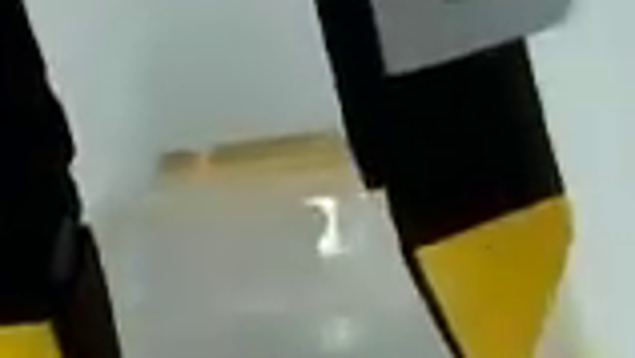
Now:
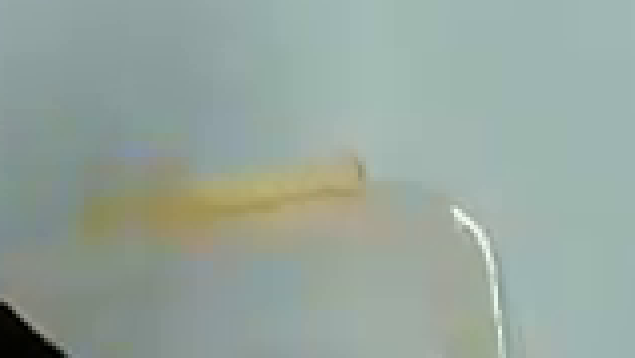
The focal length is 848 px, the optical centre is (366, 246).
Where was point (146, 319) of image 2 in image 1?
[158, 300]
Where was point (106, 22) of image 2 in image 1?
[86, 21]
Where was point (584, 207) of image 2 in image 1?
hidden
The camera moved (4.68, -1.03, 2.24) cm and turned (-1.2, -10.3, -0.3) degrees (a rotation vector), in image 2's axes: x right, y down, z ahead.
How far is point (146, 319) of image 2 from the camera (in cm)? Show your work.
Same point in image 1: (158, 300)
Lens distortion: small
Corrected for the turn = (158, 300) rotated by (1.2, 10.3, 0.3) degrees = (314, 280)
Disparity in x = 314 − 146 = 168 px
Pixels from centre = 314 − 366 = -52 px
Depth = (focal length × move right − pixels from centre × move ahead) ÷ disparity = (848 × 4.68 − (-52) × 2.24) ÷ 168 = (3968.64 − (-116.48)) ÷ 168 = 4085.12 ÷ 168 = 24.3 cm
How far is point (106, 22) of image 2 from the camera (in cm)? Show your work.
Same point in image 1: (86, 21)
Lens distortion: too large to triangulate
Depth ≈ 30.6 cm
